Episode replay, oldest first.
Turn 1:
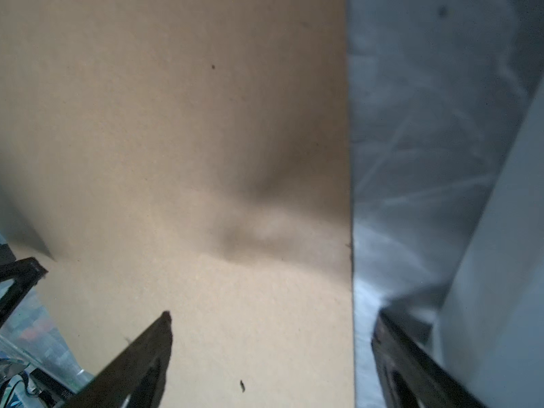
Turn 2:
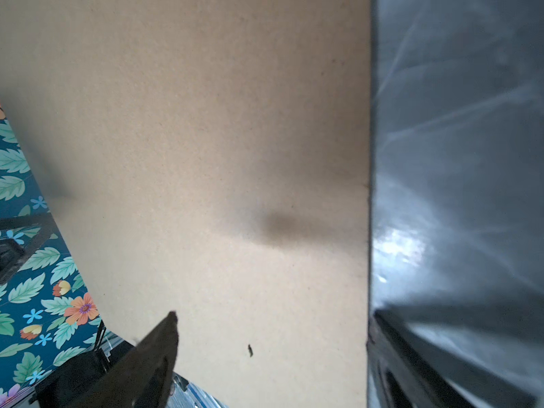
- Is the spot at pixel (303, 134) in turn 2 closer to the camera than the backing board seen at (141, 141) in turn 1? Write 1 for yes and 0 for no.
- 1
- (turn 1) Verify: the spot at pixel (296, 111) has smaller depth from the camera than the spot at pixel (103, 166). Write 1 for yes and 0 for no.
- 1
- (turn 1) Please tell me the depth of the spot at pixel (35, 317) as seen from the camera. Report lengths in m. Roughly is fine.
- Around 0.26 m.
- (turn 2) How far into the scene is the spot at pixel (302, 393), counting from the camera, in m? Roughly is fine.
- Around 0.13 m.
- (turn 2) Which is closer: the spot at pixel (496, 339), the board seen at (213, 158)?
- The spot at pixel (496, 339).
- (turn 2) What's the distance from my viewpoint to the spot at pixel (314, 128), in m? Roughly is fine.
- Around 0.07 m.
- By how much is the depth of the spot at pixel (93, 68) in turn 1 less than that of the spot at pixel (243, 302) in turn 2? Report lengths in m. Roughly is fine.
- 0.04 m.
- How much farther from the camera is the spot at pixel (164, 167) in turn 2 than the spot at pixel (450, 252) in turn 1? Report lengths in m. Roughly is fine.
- 0.05 m.
